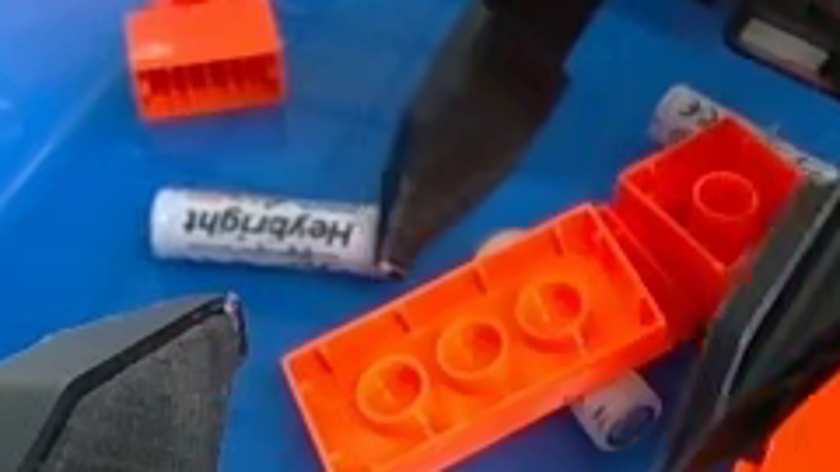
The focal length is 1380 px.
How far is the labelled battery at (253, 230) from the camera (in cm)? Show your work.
Actual span ≈ 4.2 cm
Endpoints: (148, 221), (374, 241)
Apparent span = √((374 − 148)² + (241 − 221)²) = 227 px
Distance from the camera = focal length × actual span ÷ apparent span = 1380 × 4.2 ÷ 227 = 25.5 cm
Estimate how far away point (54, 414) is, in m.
0.075
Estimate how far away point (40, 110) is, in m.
0.270
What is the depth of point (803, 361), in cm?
19.7
